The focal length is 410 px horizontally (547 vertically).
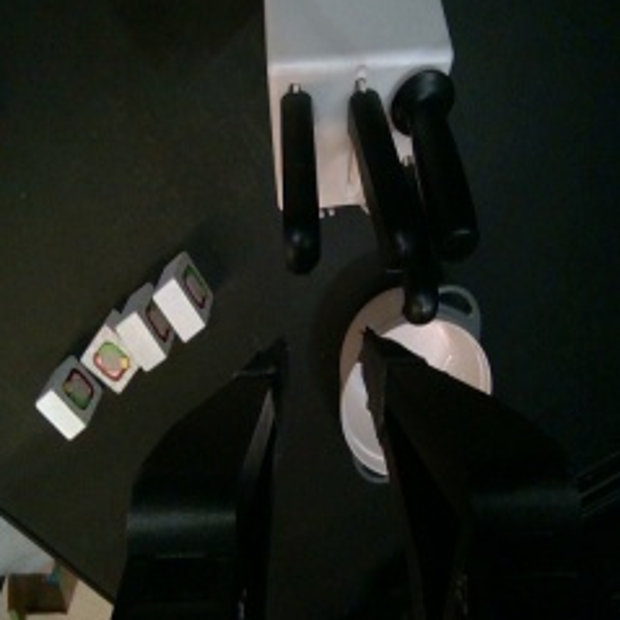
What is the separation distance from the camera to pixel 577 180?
315mm

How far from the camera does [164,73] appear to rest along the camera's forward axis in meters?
0.269

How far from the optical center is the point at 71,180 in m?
0.293

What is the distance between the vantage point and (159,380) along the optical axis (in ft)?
1.193

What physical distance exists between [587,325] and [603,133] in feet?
0.429

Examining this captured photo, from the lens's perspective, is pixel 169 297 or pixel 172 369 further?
pixel 172 369

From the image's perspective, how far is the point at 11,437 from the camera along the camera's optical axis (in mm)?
381

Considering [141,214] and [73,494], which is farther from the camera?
[73,494]

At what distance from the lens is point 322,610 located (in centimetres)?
50.5

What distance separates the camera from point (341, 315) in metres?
0.347

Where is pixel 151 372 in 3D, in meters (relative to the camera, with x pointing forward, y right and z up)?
(0.361, -0.141, -0.041)

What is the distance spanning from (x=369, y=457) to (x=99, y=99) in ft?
0.964

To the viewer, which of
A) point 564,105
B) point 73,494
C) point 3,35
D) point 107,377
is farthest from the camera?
point 73,494

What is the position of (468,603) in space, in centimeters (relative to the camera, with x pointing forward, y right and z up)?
(7.7, 3.0, -4.1)

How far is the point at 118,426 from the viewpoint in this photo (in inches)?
15.03

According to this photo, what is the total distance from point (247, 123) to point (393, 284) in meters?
0.148

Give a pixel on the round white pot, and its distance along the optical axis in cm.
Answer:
[452, 346], 34.7 cm

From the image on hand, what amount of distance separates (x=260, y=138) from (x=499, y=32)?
0.171m

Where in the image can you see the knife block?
[356, 42]
